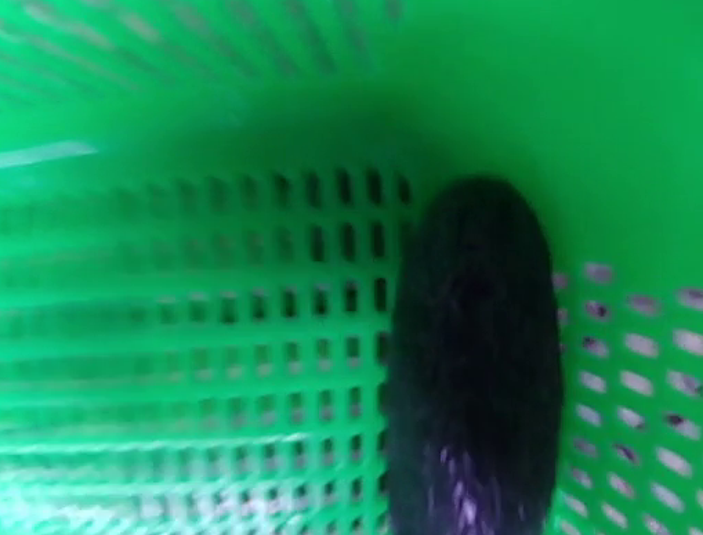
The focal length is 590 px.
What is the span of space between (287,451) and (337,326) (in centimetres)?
3.6

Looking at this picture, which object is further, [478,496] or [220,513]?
[220,513]

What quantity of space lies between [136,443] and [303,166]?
3.27 inches

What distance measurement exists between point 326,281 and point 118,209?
0.053 m

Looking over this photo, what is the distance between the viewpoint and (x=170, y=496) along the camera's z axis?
146 mm

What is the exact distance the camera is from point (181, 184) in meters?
0.130

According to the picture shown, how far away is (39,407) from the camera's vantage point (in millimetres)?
135

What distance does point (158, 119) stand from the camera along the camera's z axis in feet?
0.413

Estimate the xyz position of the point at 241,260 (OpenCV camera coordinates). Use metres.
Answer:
(-0.026, -0.002, 0.137)

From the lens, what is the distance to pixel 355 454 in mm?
150

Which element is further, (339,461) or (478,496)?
(339,461)

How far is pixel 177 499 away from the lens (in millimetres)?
146

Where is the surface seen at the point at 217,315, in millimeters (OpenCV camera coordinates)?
(-33, 11, 138)

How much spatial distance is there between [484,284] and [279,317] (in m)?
0.052

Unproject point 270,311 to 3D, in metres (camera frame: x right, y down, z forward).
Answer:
(-0.020, 0.011, 0.140)

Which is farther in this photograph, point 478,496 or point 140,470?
point 140,470

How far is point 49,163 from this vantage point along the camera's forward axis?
0.123 m

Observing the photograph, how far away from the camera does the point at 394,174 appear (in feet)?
0.448

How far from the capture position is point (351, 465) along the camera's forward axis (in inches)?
5.93

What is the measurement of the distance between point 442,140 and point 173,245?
68 millimetres

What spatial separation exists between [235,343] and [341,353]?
2.6cm
